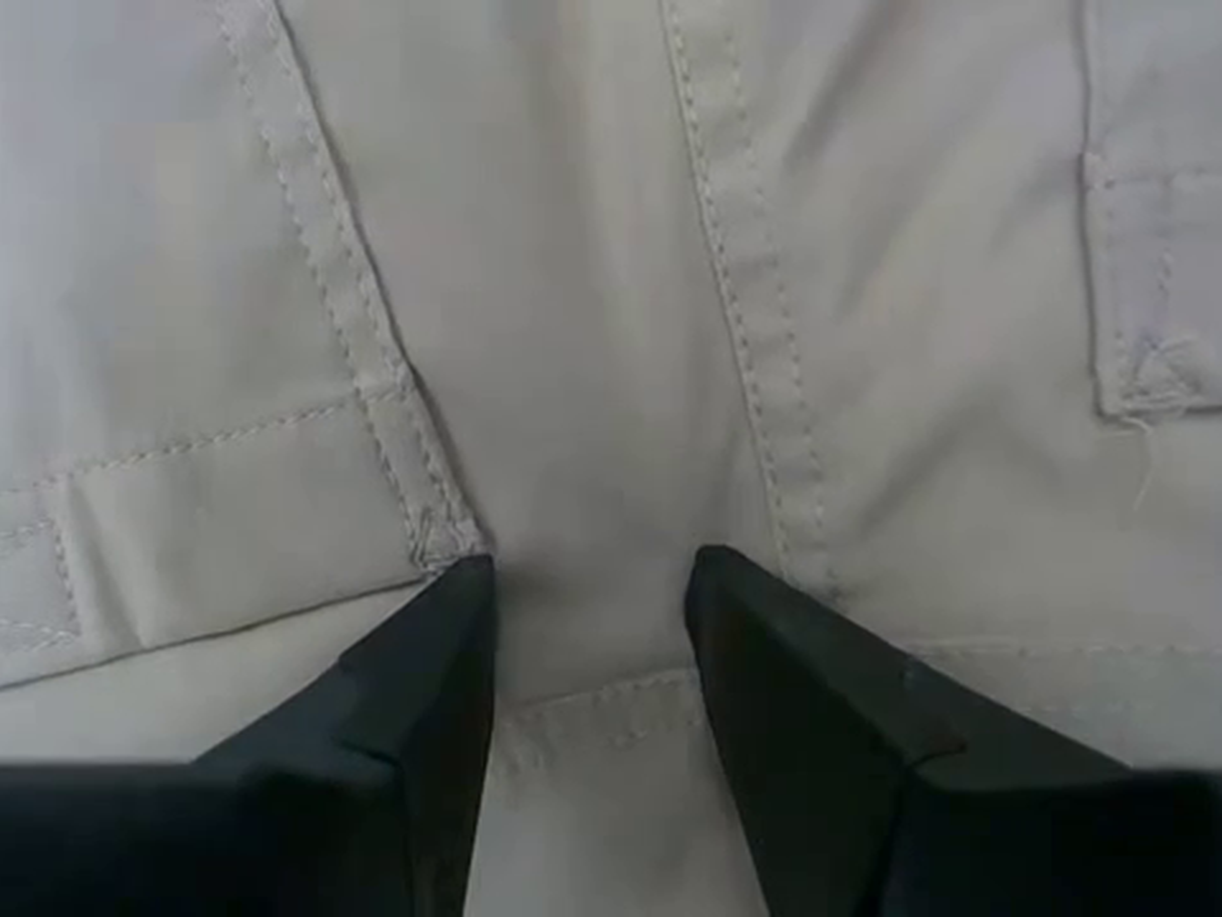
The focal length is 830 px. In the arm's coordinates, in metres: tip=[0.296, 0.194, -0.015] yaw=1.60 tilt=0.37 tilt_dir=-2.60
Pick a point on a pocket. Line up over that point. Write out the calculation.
Pocket: pixel (1210, 164)
Going straight down, the gripper lands at: (604, 599)
Error right in the picture ≈ 0.074 m
Error up in the picture ≈ 0.055 m
Picture right, in the arm's axes = (cos(yaw), sin(yaw)) = (cos(1.60), sin(1.60)) = (-0.029, 1.000)
Picture up, in the arm's axes = (-sin(yaw), cos(yaw)) = (-1.000, -0.029)
Move = error right × picture right + error up × picture up = 0.074 × (-0.029, 1.000) + 0.055 × (-1.000, -0.029) = (-0.057, 0.072) m
New position = tip + move = (0.296, 0.194) + (-0.057, 0.072) = (0.239, 0.266) m
Distance to move = √((-0.057)² + 0.072²) = 0.092 m
Lined up before moving (within 0.02 m)? 0.092 ≥ 0.02, so no
